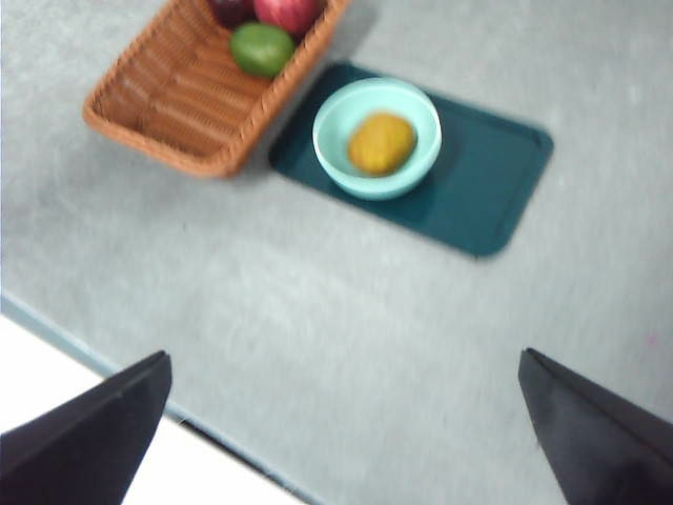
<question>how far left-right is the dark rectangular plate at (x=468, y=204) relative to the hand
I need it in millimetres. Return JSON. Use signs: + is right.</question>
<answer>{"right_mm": 122}</answer>
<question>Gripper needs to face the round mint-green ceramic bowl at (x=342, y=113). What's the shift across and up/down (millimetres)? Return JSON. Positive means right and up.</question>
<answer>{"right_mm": -3, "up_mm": 29}</answer>
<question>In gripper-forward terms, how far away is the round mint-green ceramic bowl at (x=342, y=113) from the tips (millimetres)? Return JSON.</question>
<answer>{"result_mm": 388}</answer>
